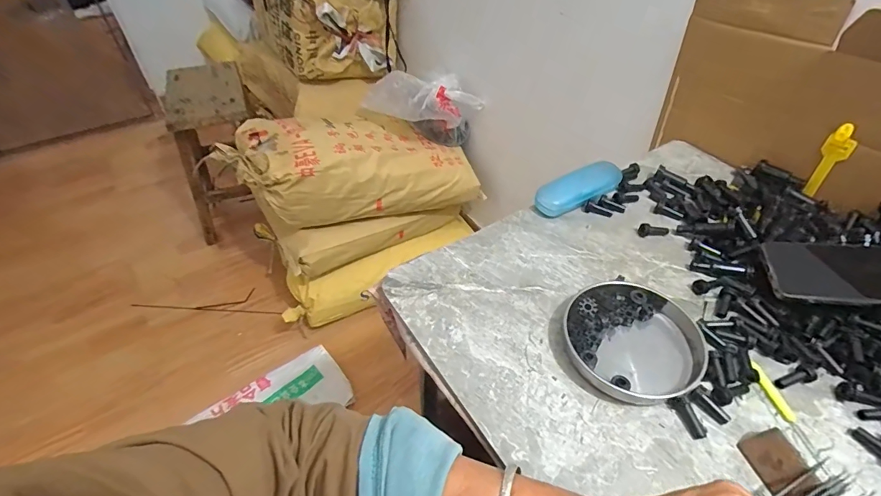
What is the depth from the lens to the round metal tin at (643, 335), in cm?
46.5
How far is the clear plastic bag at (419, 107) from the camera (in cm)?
122.1
